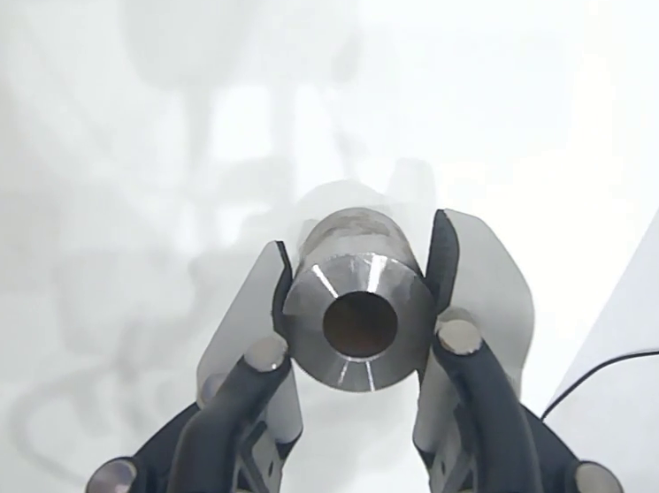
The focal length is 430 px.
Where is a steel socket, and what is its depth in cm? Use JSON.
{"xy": [356, 308], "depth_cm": 10.1}
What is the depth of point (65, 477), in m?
0.164
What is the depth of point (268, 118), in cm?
13.7
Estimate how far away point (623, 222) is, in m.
0.162
